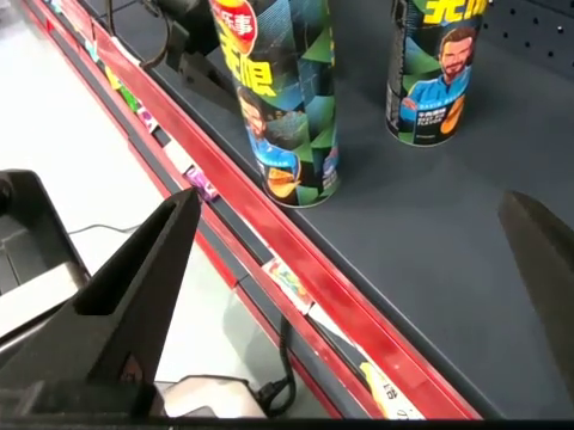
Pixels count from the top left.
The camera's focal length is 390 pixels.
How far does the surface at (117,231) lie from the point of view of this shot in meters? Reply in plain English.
I'd say 1.429 m.

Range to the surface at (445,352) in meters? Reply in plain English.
It's roughly 0.235 m from the lens.

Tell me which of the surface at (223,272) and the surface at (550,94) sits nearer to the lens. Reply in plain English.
The surface at (550,94).

